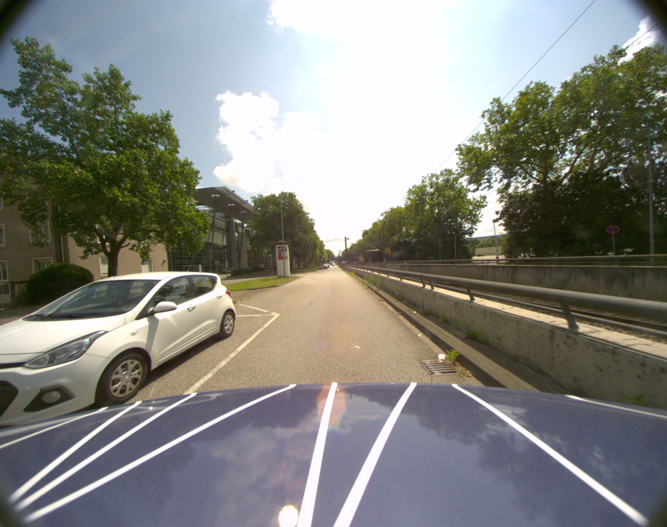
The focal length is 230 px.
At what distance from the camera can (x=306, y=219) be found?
51360 millimetres

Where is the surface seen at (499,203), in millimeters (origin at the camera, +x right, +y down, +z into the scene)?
(19528, -7460, 27752)

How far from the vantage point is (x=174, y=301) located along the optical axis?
13.6ft

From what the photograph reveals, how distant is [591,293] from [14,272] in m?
38.0

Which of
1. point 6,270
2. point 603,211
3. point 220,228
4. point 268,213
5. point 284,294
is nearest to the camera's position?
point 284,294

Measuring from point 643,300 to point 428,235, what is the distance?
4388cm

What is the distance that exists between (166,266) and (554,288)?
122ft

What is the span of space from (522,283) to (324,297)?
11.0m

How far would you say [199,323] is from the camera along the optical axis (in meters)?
4.19

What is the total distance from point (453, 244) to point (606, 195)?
76.3 feet

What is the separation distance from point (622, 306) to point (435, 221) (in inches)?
1458

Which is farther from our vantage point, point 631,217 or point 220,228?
point 220,228

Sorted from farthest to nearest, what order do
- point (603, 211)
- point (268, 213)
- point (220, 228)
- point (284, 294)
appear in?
1. point (220, 228)
2. point (268, 213)
3. point (603, 211)
4. point (284, 294)

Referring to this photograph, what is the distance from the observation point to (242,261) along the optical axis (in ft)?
253

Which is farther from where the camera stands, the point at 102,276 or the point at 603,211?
the point at 102,276

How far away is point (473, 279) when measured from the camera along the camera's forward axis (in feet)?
57.5

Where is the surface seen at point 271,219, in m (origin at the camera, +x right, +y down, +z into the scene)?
(-13.35, -9.86, 49.43)

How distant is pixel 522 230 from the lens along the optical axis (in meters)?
25.7

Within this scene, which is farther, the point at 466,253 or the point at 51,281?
the point at 466,253

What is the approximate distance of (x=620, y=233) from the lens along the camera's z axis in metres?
17.2

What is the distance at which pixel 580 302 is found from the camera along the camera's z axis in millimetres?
9217

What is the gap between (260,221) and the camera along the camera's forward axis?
5047cm

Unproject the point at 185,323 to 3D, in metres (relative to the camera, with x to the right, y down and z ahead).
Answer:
(-2.44, 0.94, 3.83)
